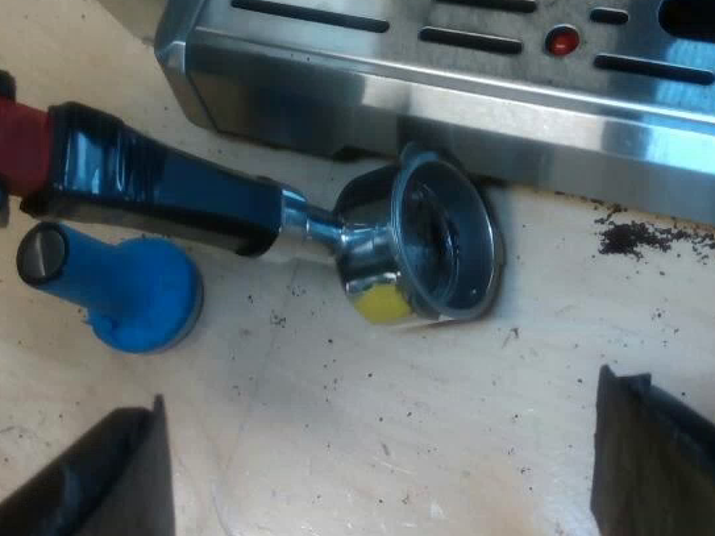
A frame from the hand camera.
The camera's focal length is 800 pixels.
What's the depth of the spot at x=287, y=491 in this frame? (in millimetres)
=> About 309 millimetres from the camera.
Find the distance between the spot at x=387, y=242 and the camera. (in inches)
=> 10.3 inches or so.
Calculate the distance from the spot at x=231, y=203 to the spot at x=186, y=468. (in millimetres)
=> Somewhere around 135 millimetres.
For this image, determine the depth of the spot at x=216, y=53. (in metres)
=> Around 0.312 metres.
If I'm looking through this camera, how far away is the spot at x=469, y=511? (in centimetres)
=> It's about 28.5 centimetres away.
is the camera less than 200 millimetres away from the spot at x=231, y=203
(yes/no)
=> No.
